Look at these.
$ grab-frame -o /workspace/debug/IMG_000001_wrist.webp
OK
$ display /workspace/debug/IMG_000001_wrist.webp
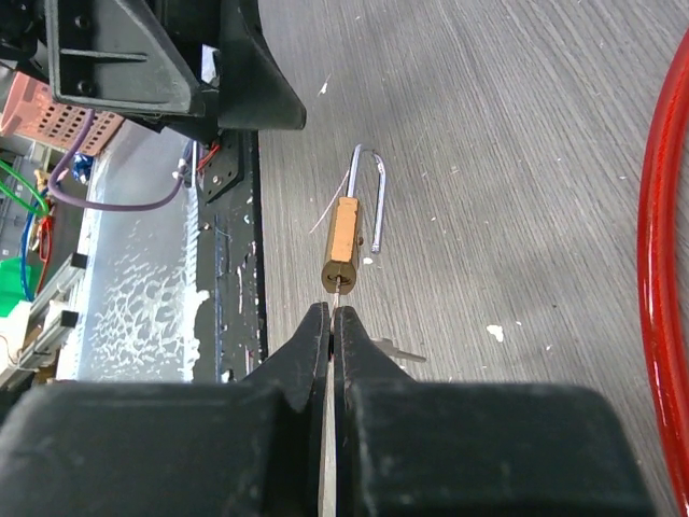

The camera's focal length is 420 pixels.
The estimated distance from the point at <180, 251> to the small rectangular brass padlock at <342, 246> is 420 mm.
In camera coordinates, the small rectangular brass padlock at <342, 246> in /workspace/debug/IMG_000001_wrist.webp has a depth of 142 mm.
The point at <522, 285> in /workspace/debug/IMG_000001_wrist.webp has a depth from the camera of 220 mm.
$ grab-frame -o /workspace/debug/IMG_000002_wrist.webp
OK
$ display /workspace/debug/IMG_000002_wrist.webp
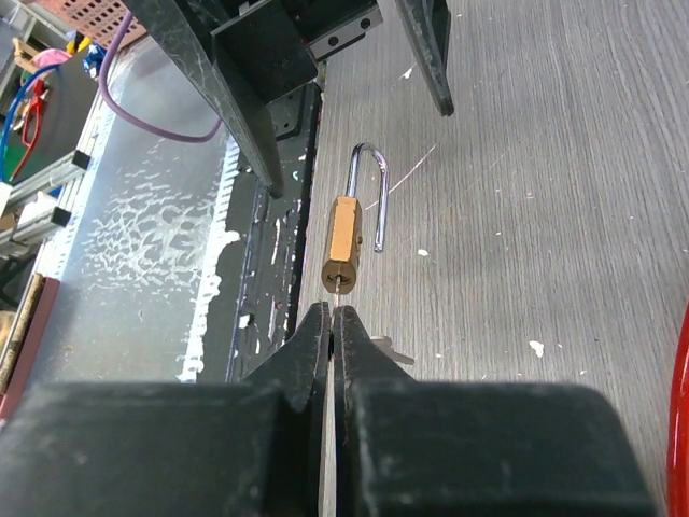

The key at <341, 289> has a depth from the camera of 151 mm.
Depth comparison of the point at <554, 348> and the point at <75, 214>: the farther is the point at <75, 214>.
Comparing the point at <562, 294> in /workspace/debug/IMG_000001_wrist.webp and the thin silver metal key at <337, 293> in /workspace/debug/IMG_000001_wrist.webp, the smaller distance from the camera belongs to the thin silver metal key at <337, 293> in /workspace/debug/IMG_000001_wrist.webp.
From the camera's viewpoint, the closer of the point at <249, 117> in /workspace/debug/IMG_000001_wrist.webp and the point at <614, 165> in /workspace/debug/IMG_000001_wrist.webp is the point at <614, 165> in /workspace/debug/IMG_000001_wrist.webp.
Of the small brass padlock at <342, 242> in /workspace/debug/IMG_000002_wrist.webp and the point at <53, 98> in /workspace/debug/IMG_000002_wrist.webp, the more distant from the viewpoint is the point at <53, 98> in /workspace/debug/IMG_000002_wrist.webp.
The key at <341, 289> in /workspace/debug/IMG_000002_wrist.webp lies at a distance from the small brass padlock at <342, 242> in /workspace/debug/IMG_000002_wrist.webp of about 18 mm.
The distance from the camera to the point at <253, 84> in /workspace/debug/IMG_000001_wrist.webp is 261 mm.
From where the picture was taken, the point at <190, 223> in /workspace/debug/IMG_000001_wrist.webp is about 514 mm away.
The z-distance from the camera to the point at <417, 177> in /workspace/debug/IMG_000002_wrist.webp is 353 mm.
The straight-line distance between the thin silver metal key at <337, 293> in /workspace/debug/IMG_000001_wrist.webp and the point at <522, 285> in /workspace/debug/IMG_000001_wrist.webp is 119 mm.
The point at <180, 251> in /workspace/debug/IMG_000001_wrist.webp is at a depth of 514 mm.
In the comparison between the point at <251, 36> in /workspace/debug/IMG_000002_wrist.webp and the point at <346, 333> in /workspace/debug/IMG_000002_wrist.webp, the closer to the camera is the point at <346, 333> in /workspace/debug/IMG_000002_wrist.webp.
